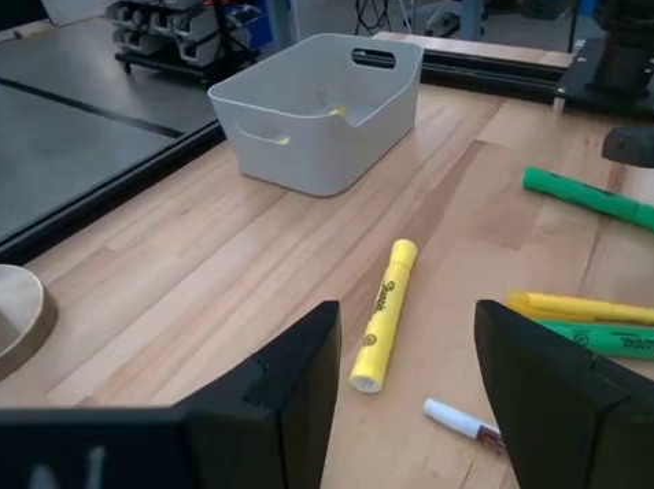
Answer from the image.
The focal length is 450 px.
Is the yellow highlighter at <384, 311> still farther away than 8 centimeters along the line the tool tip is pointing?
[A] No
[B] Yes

[B] Yes

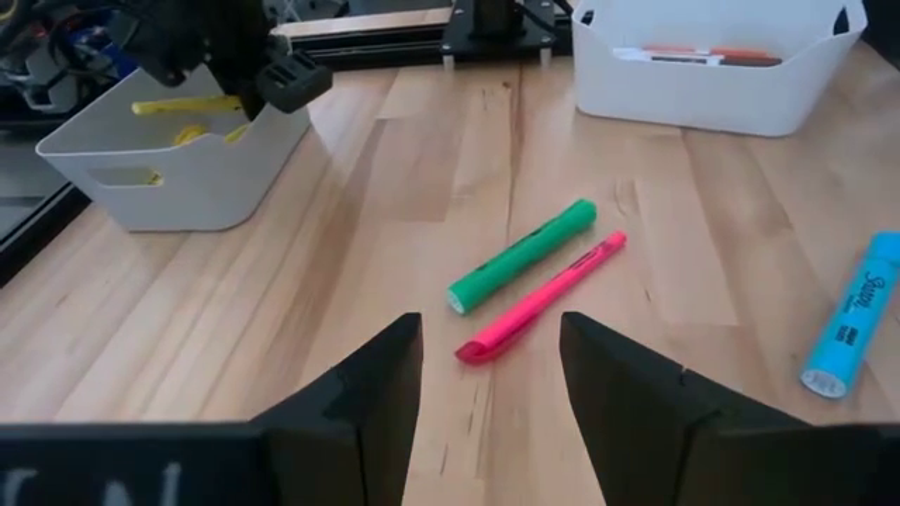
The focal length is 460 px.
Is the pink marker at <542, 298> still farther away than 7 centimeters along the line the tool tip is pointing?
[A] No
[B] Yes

[B] Yes

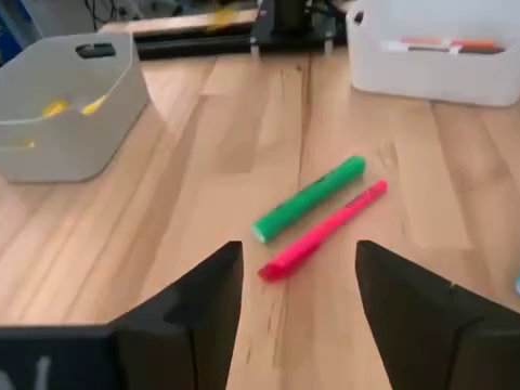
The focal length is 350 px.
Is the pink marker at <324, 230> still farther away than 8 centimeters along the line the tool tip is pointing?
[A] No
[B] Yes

[B] Yes

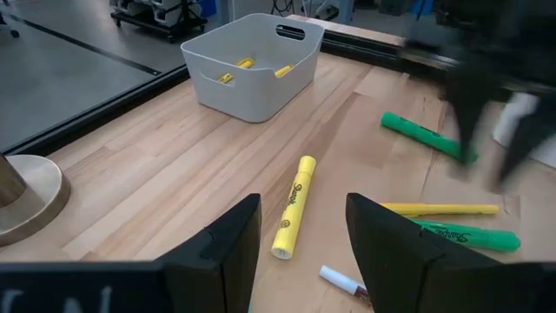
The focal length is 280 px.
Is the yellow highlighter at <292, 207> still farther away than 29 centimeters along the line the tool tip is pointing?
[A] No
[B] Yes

[A] No

